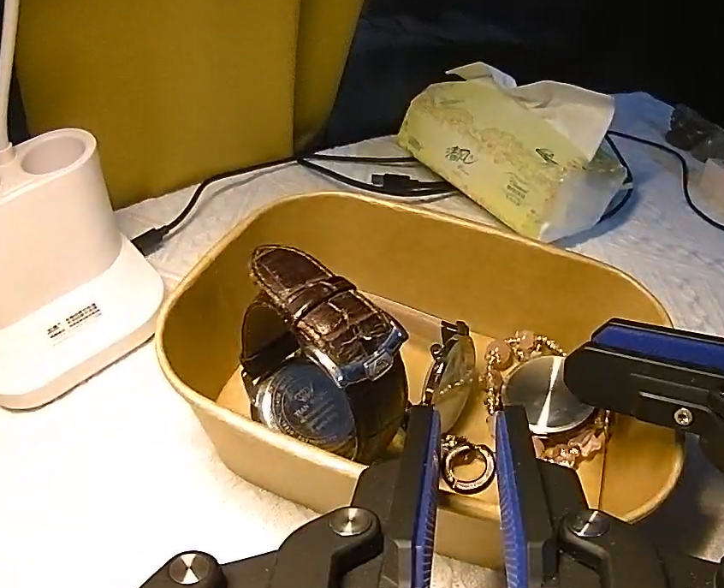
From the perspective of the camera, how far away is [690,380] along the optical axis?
0.376ft

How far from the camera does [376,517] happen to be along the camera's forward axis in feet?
0.274

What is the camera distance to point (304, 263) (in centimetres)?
14.3

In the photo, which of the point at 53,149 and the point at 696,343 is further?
the point at 53,149

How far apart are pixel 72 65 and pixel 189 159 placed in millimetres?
97

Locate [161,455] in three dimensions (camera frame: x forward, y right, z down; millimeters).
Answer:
(182, -77, 59)

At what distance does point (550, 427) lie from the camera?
176mm

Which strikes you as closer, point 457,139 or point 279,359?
point 279,359

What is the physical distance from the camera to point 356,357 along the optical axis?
128mm

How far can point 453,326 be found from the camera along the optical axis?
0.186 m

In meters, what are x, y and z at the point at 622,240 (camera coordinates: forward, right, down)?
(0.297, 0.160, -0.034)

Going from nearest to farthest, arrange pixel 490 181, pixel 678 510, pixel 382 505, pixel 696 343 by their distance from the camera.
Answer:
pixel 382 505 → pixel 696 343 → pixel 678 510 → pixel 490 181

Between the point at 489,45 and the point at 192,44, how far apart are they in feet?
1.315

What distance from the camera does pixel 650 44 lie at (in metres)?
0.636

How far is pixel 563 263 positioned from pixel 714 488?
0.114 metres

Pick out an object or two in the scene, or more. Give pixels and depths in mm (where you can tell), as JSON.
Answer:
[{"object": "tissue pack", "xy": [516, 160], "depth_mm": 262}, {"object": "brown-strapped watch", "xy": [323, 314], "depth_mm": 131}, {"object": "small hoop ring", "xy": [469, 468]}, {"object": "tan oval bowl", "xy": [439, 254], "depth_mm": 213}]

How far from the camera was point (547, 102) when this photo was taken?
0.916 feet

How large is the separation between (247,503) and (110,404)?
0.241ft
